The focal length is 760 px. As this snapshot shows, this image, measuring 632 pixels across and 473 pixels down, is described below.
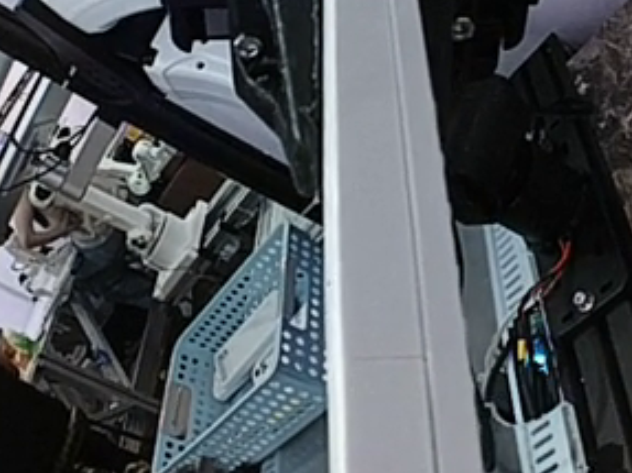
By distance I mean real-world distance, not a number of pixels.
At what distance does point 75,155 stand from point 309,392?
0.418 meters

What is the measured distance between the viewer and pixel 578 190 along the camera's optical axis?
0.510 metres

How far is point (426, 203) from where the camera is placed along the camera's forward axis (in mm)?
94

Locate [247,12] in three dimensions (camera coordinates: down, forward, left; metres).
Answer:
(-0.052, 0.170, 0.016)

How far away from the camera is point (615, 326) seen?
0.449m

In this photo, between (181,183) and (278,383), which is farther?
(181,183)

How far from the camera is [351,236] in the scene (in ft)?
0.303

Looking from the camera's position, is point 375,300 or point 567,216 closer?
point 375,300

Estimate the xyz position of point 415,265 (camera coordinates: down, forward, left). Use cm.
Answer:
(0.3, 8.9, -1.2)

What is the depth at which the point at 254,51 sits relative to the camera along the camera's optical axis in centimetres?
17.5

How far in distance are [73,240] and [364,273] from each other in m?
3.535

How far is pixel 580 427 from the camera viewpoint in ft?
1.439

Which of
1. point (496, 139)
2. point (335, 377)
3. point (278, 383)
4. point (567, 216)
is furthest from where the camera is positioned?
point (278, 383)

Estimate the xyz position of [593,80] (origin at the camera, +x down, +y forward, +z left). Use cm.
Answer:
(-12.5, 57.9, -22.7)

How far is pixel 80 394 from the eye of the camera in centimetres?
330.6

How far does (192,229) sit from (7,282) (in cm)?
265.6

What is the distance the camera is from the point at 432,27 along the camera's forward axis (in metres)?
0.140

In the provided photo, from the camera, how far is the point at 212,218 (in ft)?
4.425

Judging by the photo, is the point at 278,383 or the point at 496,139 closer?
the point at 496,139

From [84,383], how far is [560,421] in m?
3.131

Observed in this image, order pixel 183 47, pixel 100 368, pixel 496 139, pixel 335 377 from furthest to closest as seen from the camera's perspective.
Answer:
pixel 100 368 > pixel 496 139 > pixel 183 47 > pixel 335 377

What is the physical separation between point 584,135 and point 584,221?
3.35 inches

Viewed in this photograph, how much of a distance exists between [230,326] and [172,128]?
0.936ft
